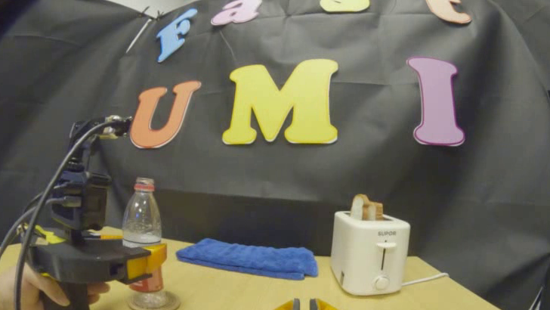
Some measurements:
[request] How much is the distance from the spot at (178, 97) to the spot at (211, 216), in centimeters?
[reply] 55.6 cm
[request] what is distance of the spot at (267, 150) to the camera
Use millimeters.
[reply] 734 mm
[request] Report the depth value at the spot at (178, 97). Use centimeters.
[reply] 92.1 cm
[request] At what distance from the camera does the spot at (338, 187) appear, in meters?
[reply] 0.640 m
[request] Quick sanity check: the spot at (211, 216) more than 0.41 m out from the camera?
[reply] yes
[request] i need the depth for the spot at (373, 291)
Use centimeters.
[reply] 35.6 cm
